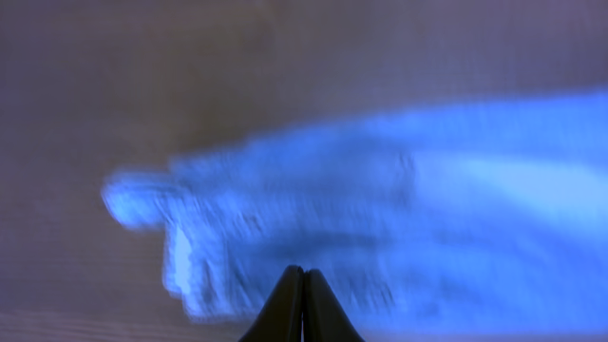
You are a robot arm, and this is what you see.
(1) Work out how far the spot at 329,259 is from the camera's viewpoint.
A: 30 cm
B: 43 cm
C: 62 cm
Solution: A
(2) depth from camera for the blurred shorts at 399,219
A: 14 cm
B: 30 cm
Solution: B
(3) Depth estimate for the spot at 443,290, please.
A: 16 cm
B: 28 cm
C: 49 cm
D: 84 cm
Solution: B
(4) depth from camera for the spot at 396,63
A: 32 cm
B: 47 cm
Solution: A
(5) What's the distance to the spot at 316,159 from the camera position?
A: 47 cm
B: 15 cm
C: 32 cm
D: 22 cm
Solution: C
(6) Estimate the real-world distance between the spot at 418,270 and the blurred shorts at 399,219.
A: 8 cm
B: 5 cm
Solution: B
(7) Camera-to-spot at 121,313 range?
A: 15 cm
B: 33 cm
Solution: B
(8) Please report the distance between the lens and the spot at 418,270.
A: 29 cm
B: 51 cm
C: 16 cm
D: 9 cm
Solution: A
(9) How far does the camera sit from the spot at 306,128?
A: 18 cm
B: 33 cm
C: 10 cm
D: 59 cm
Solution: B
